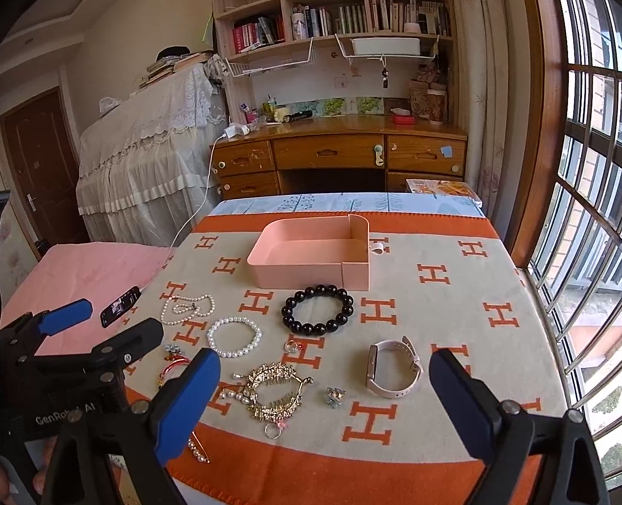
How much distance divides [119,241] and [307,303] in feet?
6.158

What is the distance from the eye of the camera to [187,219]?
1383 mm

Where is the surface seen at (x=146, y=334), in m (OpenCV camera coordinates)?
(-0.097, 0.045, 0.128)

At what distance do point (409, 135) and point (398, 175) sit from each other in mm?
182

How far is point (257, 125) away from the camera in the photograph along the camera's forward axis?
4.408 ft

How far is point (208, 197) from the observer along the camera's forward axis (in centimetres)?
137.6

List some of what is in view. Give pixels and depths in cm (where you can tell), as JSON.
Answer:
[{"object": "hair comb", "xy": [276, 392], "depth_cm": 25.7}, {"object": "tray", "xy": [311, 258]}, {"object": "watch", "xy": [393, 369], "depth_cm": 25.9}]

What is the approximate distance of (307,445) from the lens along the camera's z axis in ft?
0.672

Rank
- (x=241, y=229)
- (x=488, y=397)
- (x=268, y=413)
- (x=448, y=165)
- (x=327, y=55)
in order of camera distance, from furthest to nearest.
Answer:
(x=327, y=55), (x=448, y=165), (x=241, y=229), (x=268, y=413), (x=488, y=397)

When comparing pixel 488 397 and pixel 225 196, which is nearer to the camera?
pixel 488 397

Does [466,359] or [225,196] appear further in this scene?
[225,196]

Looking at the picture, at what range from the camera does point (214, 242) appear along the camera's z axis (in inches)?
21.14

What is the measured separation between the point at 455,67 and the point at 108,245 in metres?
1.747

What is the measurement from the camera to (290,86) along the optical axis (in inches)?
54.99

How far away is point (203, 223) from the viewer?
61.7cm

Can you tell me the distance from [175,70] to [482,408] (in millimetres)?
1787

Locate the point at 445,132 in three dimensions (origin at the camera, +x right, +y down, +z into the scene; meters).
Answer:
(0.523, -0.491, 0.890)

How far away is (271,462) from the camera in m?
0.193
